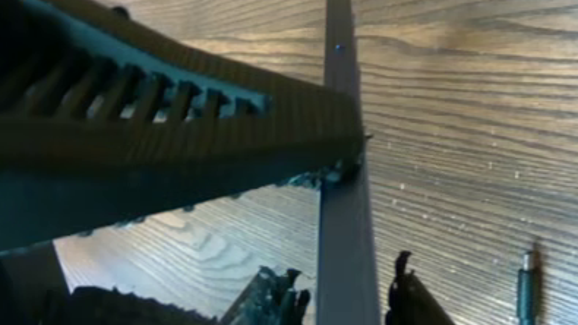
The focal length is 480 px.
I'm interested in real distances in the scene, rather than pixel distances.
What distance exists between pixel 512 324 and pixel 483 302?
1.6cm

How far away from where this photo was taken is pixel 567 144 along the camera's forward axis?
180mm

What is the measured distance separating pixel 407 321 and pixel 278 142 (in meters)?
0.034

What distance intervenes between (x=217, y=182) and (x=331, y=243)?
1.8cm

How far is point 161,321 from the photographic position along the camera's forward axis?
0.469 feet

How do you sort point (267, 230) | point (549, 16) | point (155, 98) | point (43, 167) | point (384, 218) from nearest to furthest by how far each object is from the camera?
point (43, 167) → point (155, 98) → point (549, 16) → point (384, 218) → point (267, 230)

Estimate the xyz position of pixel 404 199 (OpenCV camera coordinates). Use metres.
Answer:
(0.062, 0.020, 0.250)

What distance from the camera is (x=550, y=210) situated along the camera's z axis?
189 mm

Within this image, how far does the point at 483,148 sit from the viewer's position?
209 mm

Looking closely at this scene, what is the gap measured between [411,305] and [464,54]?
16.3cm

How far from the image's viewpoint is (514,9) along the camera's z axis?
0.187 metres

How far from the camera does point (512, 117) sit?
196 millimetres

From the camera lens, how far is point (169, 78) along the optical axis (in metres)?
0.083

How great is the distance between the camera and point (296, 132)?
0.231 ft

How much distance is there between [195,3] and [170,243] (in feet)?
0.761

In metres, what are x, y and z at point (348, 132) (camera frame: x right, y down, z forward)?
(0.009, -0.005, 0.073)

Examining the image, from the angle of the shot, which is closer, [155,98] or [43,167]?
[43,167]

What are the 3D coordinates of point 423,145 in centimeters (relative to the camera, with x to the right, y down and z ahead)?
(6.8, -0.9, 23.5)

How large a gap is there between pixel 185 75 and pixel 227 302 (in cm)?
35.8

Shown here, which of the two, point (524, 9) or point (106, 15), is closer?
point (106, 15)

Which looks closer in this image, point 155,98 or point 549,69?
point 155,98

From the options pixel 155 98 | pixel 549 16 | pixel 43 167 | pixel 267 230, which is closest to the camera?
pixel 43 167

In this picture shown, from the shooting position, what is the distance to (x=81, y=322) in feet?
0.471
